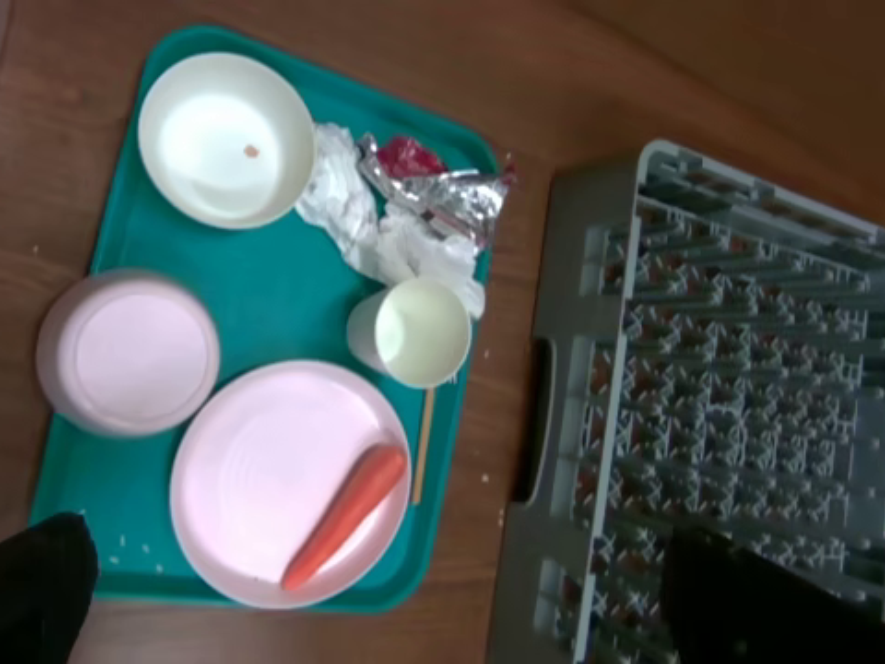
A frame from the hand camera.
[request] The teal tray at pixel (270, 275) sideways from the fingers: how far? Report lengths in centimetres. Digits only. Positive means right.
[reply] -8.5
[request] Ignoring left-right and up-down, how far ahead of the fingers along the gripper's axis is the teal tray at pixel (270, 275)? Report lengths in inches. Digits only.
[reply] 14.3
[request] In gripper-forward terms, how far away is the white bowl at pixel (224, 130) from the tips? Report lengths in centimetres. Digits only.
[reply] 38.9
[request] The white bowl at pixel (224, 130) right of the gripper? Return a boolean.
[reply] false
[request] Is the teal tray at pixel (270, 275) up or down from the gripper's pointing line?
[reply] down
